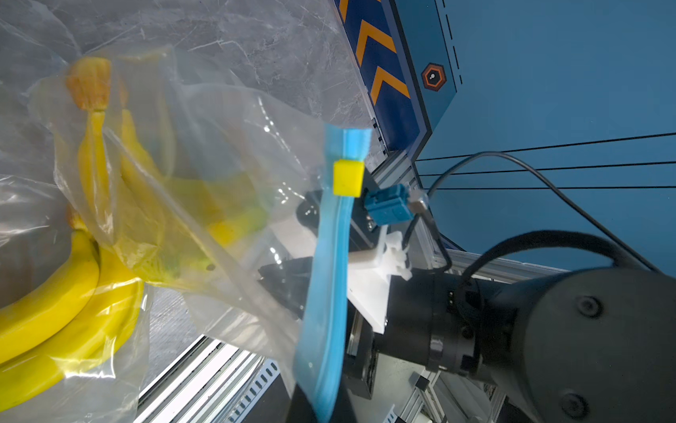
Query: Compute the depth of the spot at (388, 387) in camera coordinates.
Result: 63.9 centimetres
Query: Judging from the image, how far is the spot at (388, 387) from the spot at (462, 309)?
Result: 58.5 centimetres
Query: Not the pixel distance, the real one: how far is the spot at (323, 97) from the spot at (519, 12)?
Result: 29.2 centimetres
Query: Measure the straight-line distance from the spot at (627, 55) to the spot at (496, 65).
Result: 13.7 centimetres
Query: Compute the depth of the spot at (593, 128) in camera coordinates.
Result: 39.5 centimetres
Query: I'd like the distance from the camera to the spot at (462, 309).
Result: 16.3 centimetres
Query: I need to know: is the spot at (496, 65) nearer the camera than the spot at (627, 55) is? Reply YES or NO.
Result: NO
